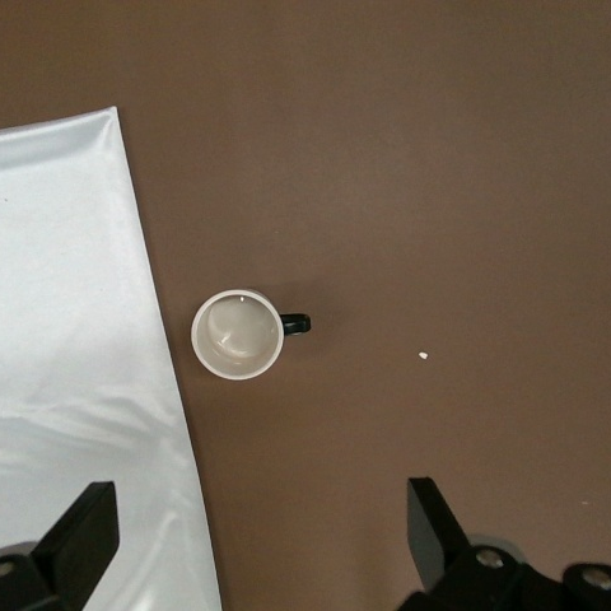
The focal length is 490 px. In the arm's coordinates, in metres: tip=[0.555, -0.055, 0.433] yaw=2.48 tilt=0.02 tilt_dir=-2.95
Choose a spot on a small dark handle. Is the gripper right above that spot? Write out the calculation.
Small dark handle: at (294, 323)
Where the gripper would land: (277, 330)
Offset right in the picture ≈ 0.018 m
Offset up in the picture ≈ 0.004 m
Picture right, in the arm's axes = (cos(yaw), sin(yaw)) = (cos(2.48), sin(2.48)) = (-0.789, 0.614)
Picture up, in the arm's axes = (-sin(yaw), cos(yaw)) = (-0.614, -0.789)
Move = offset right × picture right + offset up × picture up = 0.018 × (-0.789, 0.614) + 0.004 × (-0.614, -0.789) = (-0.017, 0.008) m
Target = tip + move = (0.555, -0.055) + (-0.017, 0.008) = (0.538, -0.047) m
Distance to move = √((-0.017)² + 0.008²) = 0.019 m
Lined up (within 0.02 m)? 0.019 < 0.02, so yes
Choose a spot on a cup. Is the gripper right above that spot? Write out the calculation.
Cup: at (237, 330)
Where the gripper would land: (277, 330)
Offset right in the picture ≈ -0.050 m
Offset up in the picture ≈ -0.009 m
Picture right, in the arm's axes = (cos(yaw), sin(yaw)) = (cos(2.48), sin(2.48)) = (-0.789, 0.614)
Picture up, in the arm's axes = (-sin(yaw), cos(yaw)) = (-0.614, -0.789)
Move = offset right × picture right + offset up × picture up = -0.050 × (-0.789, 0.614) + (-0.009) × (-0.614, -0.789) = (0.045, -0.024) m
Target = tip + move = (0.555, -0.055) + (0.045, -0.024) = (0.600, -0.079) m
Distance to move = √(0.045² + (-0.024)²) = 0.051 m
Lined up (within 0.02 m)? 0.051 ≥ 0.02, so no
